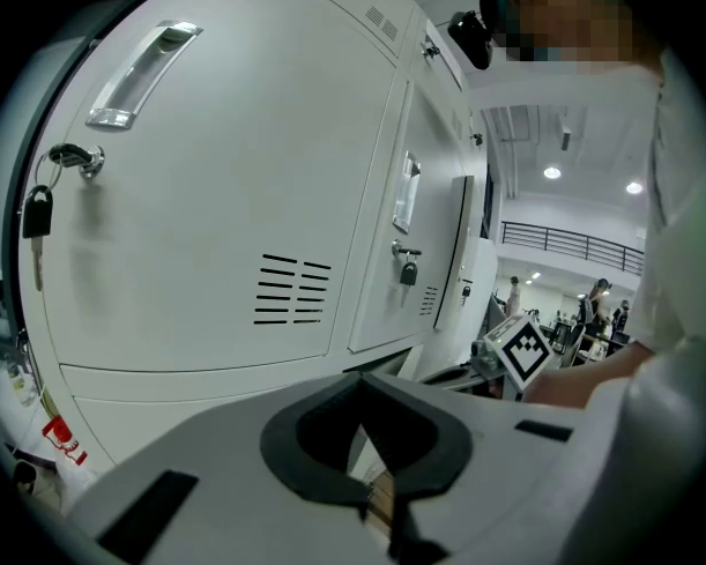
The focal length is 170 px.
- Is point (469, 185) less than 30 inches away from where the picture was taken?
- Yes.
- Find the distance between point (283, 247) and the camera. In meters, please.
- 0.136 meters.
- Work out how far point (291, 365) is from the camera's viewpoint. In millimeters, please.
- 163 millimeters.
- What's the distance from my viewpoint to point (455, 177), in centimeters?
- 33.2 centimeters.
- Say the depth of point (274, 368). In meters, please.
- 0.150 meters.
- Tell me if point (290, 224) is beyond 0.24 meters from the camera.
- No.
